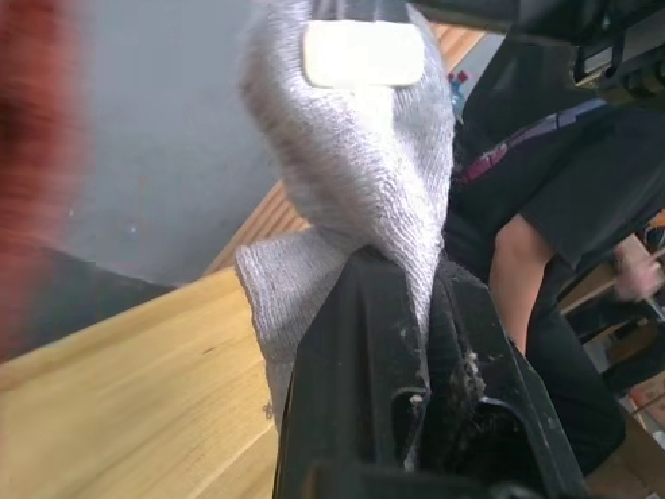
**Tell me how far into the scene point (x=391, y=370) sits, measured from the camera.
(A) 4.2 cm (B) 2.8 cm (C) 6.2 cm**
C

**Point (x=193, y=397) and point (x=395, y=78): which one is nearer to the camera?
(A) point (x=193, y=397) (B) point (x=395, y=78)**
B

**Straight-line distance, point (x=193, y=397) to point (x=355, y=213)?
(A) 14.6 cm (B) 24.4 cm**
B

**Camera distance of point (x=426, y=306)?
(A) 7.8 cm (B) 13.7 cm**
A

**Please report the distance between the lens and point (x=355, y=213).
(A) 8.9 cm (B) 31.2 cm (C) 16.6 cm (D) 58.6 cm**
A

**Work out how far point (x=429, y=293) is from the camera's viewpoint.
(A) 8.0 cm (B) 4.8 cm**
A

